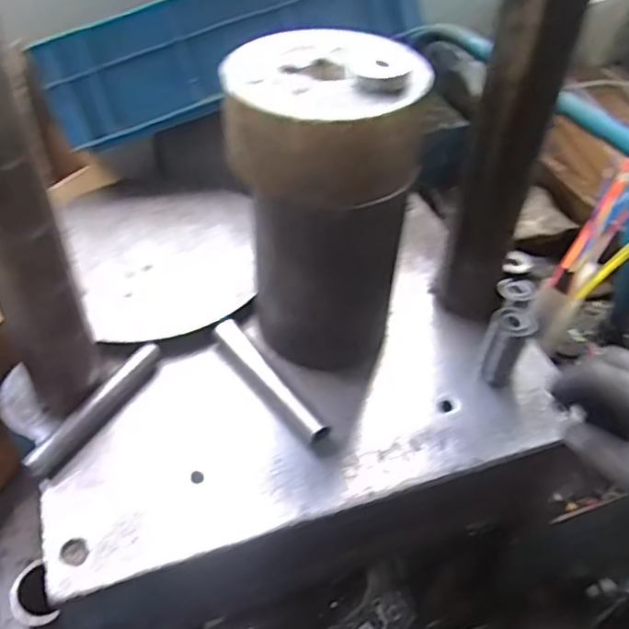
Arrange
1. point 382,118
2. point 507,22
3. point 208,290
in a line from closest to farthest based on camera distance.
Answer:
point 382,118 → point 507,22 → point 208,290

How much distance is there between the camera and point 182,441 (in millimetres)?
535

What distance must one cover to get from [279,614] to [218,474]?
0.307 m

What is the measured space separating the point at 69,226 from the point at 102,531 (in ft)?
1.216

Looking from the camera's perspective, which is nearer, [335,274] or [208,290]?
[335,274]

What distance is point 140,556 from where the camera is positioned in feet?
1.492

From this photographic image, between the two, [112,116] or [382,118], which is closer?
[382,118]

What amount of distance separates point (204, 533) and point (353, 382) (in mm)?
191

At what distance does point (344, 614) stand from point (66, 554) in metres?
0.407

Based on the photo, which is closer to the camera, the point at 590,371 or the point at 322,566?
the point at 590,371

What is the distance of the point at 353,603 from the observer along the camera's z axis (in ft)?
2.474

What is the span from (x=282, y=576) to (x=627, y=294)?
511 millimetres

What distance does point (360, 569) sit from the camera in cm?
76.5

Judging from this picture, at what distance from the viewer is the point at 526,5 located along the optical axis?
0.447 meters

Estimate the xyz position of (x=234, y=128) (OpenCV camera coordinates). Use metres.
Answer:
(-0.057, -0.133, 0.448)

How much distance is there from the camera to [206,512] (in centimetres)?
48.2

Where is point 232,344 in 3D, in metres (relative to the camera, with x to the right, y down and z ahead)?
(-0.076, 0.028, 0.578)

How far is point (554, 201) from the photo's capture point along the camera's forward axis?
88.2 centimetres

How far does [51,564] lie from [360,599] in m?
0.425

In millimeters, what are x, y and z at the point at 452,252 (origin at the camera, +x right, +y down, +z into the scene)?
(136, -61, 617)

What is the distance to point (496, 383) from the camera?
0.577 m

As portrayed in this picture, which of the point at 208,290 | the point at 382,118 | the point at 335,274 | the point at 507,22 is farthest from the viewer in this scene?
the point at 208,290

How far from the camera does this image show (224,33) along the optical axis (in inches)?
27.75
